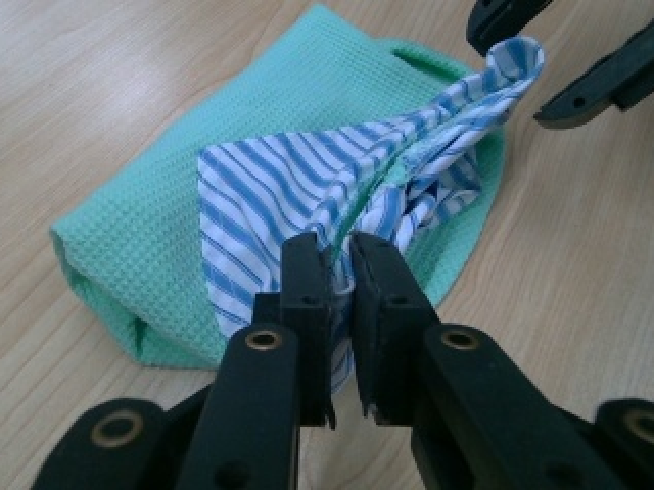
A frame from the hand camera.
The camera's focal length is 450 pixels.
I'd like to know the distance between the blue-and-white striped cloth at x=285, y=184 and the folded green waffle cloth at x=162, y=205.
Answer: 4 cm.
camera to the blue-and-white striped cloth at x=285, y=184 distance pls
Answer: 15 cm.
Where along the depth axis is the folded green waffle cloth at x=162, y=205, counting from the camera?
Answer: 14 cm.
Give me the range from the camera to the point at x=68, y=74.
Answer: 22 cm.
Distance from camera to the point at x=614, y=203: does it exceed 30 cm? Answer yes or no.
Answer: No.
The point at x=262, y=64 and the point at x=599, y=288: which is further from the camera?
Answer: The point at x=262, y=64.
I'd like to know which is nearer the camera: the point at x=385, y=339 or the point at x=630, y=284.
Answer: The point at x=385, y=339.
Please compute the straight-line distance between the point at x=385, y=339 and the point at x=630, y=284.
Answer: 13 cm.
